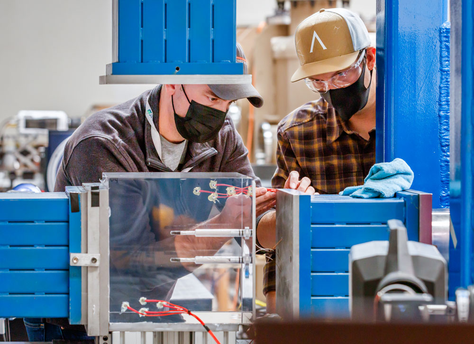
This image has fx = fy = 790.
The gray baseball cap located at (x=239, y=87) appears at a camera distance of 171 centimeters.
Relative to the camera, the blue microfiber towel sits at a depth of 154 centimeters.
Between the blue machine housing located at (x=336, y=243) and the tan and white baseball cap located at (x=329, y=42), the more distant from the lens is the tan and white baseball cap.
